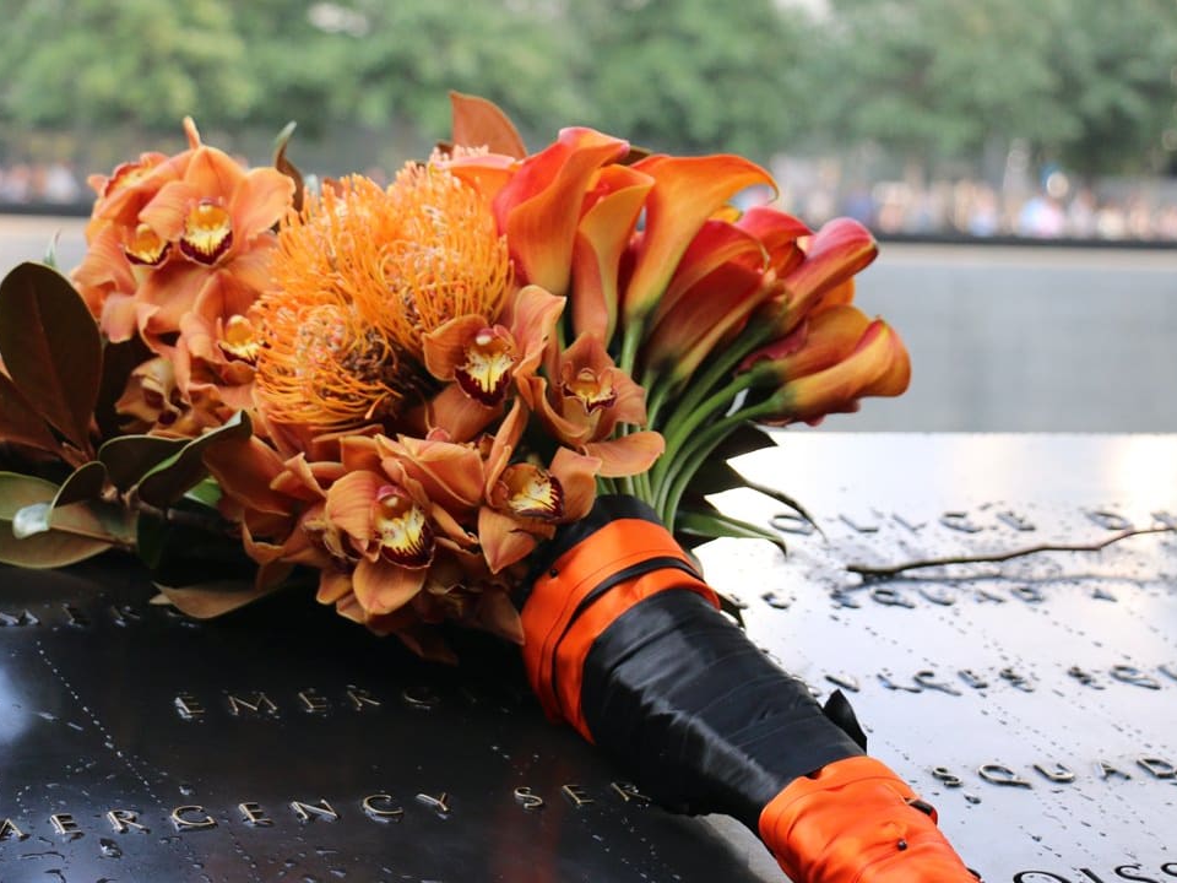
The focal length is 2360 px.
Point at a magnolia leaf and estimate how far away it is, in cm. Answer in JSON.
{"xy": [49, 347], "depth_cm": 103.4}
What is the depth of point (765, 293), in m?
1.049
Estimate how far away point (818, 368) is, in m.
1.076
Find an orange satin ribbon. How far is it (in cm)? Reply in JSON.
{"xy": [580, 629], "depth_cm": 94.5}
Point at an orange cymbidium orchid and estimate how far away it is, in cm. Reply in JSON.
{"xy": [530, 496], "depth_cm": 94.1}
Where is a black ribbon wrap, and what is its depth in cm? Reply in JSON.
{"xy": [698, 698], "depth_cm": 89.9}
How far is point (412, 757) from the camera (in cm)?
95.3
